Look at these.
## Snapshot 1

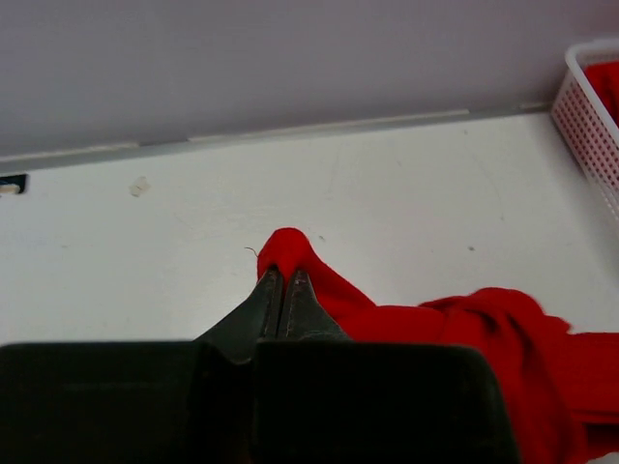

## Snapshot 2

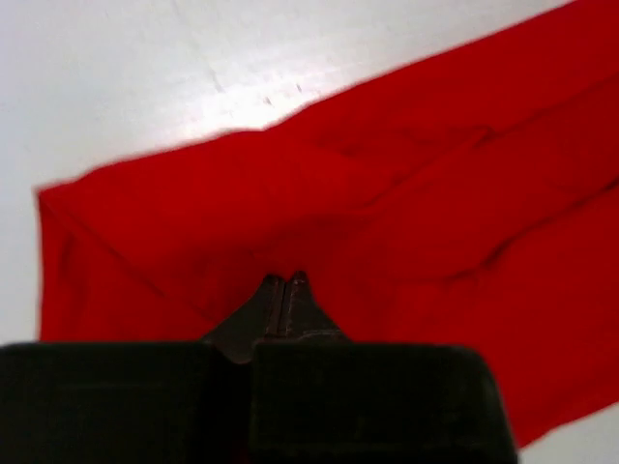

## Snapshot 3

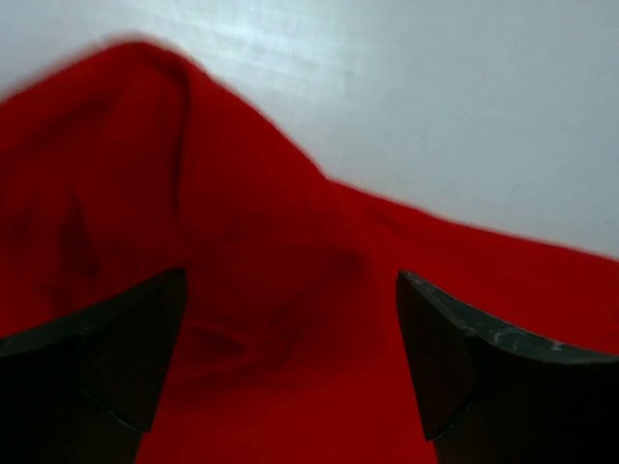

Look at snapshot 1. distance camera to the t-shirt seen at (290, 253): 0.17 metres.
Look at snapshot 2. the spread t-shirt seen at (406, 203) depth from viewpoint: 0.22 metres.
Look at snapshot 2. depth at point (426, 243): 0.22 metres.
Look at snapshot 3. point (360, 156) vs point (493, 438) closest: Point (493, 438).
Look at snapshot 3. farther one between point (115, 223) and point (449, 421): Point (115, 223).
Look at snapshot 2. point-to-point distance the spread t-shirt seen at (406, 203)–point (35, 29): 0.22 metres.
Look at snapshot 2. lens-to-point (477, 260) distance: 0.23 metres.
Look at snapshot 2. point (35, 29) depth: 0.19 metres.
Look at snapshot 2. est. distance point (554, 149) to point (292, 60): 0.17 metres.
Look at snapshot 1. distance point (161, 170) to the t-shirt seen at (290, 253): 0.44 metres.
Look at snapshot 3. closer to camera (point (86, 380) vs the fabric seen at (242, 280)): Point (86, 380).
